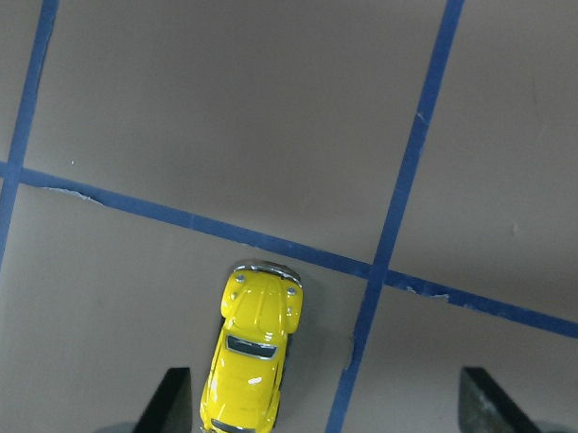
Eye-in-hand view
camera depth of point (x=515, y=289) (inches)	11
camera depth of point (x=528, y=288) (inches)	11
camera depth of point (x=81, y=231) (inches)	11
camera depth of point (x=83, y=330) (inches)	11
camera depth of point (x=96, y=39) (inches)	11
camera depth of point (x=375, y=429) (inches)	11
